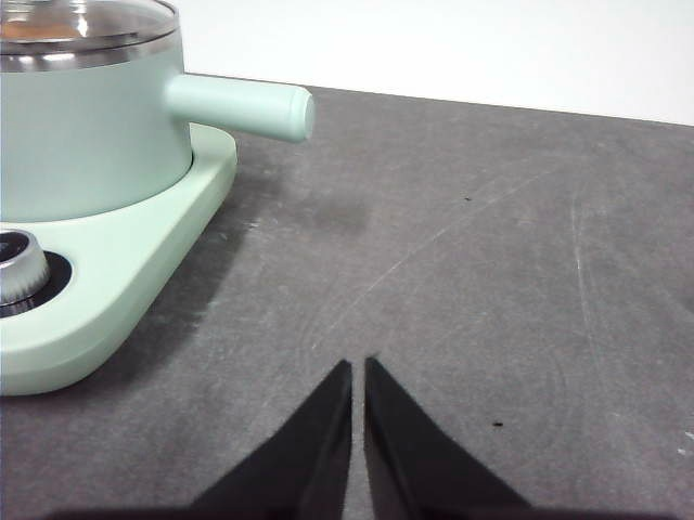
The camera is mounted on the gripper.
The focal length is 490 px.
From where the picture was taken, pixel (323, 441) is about 82 mm away.
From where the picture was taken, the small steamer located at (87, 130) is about 252 mm away.
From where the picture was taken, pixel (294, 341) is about 286 mm away.
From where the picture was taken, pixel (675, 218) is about 445 mm away.
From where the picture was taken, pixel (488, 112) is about 660 mm away.
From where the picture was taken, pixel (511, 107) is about 681 mm away.
